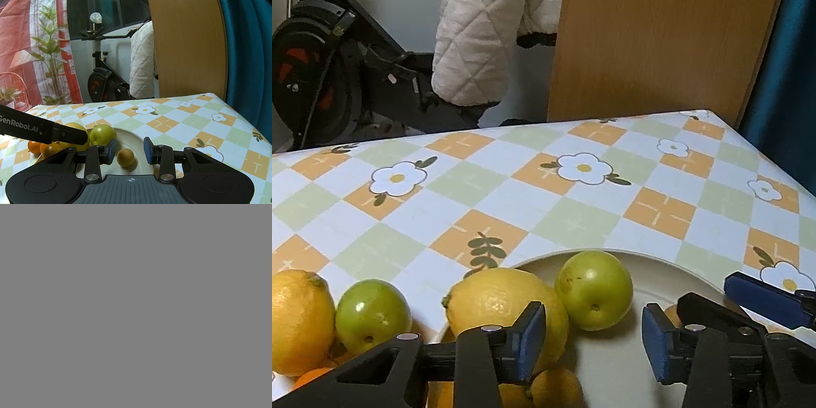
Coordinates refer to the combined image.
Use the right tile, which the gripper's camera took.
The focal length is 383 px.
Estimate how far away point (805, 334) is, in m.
0.25
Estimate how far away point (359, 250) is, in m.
0.25
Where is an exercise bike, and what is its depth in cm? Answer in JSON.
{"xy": [325, 60], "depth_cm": 83.0}
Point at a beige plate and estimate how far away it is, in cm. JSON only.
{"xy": [627, 367], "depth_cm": 21.4}
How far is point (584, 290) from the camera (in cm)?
20.8
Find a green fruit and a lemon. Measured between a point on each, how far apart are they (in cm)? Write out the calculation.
Green fruit: at (596, 297), depth ≈ 20.9 cm
Lemon: at (499, 305), depth ≈ 17.5 cm
Gap in the image plane ≈ 4.6 cm
Depth gap = 20.9 - 17.5 = 3.4 cm
Straight-line distance = √(gap in the image plane² + depth gap²) = √(4.6² + 3.4²) = 5.7 cm
